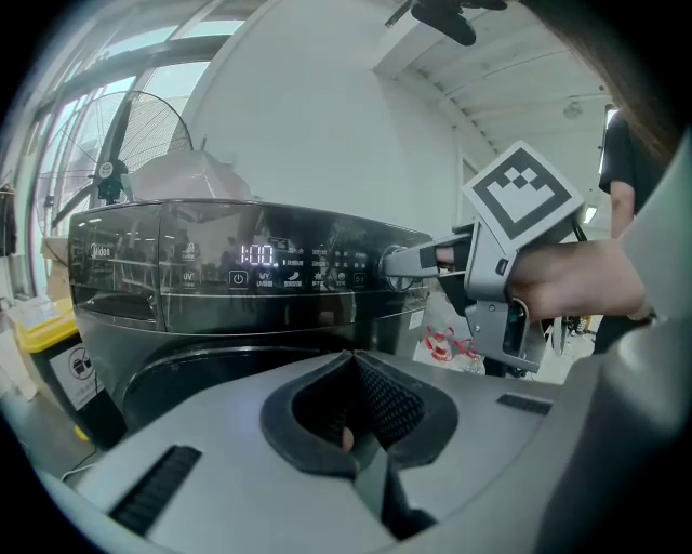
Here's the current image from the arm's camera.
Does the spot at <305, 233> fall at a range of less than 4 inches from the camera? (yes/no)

no

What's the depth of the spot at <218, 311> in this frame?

around 5.3 inches

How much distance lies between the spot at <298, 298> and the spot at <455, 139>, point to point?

around 92.4 inches

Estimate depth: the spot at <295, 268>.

around 6.5 inches

